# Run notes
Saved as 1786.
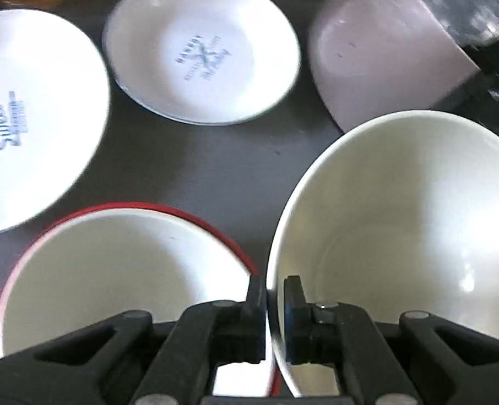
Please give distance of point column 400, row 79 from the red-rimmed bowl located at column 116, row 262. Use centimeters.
Looks like 23.2 centimeters.

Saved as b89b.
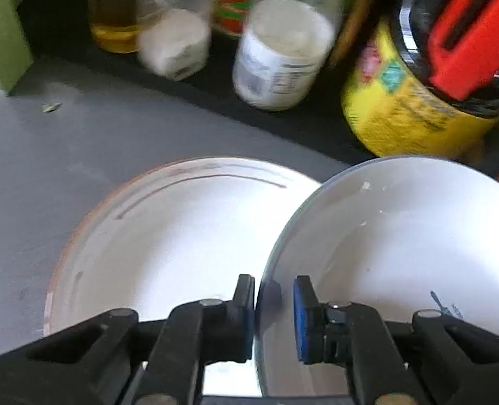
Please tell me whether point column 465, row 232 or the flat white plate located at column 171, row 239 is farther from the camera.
The flat white plate located at column 171, row 239, I'd say.

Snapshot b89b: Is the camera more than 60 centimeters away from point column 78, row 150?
no

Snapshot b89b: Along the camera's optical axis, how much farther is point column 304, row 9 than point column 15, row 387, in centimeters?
My estimate is 16.2 centimeters.

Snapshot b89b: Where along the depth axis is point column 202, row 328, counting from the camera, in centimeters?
Roughly 9.1 centimeters.

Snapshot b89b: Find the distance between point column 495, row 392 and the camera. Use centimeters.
Roughly 5.6 centimeters from the viewpoint.

